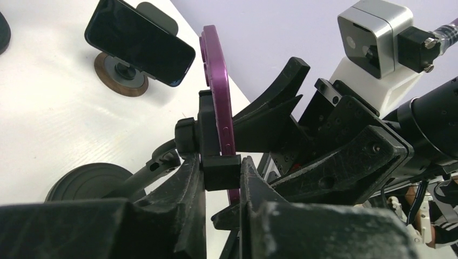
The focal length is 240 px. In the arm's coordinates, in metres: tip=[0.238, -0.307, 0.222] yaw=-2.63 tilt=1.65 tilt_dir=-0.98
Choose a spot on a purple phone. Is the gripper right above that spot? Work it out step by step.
Purple phone: at (216, 78)
Where the gripper would land: (92, 244)
Gap right in the picture ≈ -0.041 m (as if seen from straight overhead; perspective puts the point's pixel right of the landing spot)
Gap up in the picture ≈ 0.005 m
Picture right, in the arm's axes = (cos(yaw), sin(yaw)) = (cos(-2.63), sin(-2.63)) = (-0.872, -0.490)
Picture up, in the arm's axes = (-sin(yaw), cos(yaw)) = (0.490, -0.872)
Move = gap right · picture right + gap up · picture up = -0.041 · (-0.872, -0.490) + 0.005 · (0.490, -0.872) = (0.038, 0.016) m
Target = tip + move = (0.238, -0.307) + (0.038, 0.016) = (0.276, -0.291) m
Distance to move = √(0.038² + 0.016²) = 0.041 m
Lined up (within 0.02 m)? 0.041 ≥ 0.02, so no
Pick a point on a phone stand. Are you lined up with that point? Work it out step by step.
Phone stand: at (121, 77)
Where the gripper would land: (92, 244)
Gap right in the picture ≈ -0.066 m (as if seen from straight overhead; perspective puts the point's pixel right of the landing spot)
Gap up in the picture ≈ 0.247 m
Picture right, in the arm's axes = (cos(yaw), sin(yaw)) = (cos(-2.63), sin(-2.63)) = (-0.872, -0.490)
Picture up, in the arm's axes = (-sin(yaw), cos(yaw)) = (0.490, -0.872)
Move = gap right · picture right + gap up · picture up = -0.066 · (-0.872, -0.490) + 0.247 · (0.490, -0.872) = (0.179, -0.183) m
Target = tip + move = (0.238, -0.307) + (0.179, -0.183) = (0.417, -0.490) m
Distance to move = √(0.179² + (-0.183)²) = 0.256 m
Lined up (within 0.02 m)? 0.256 ≥ 0.02, so no
